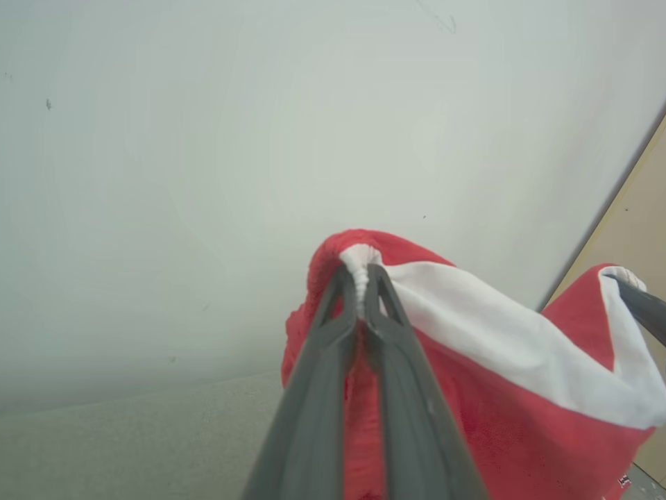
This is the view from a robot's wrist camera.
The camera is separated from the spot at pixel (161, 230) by 439 mm.
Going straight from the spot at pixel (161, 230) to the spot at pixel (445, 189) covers 461 mm.
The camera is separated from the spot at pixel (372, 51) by 464 mm.
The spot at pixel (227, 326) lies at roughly 557 mm from the camera.
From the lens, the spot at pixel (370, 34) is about 451 mm away.
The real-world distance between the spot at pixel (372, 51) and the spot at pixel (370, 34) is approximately 20 mm.
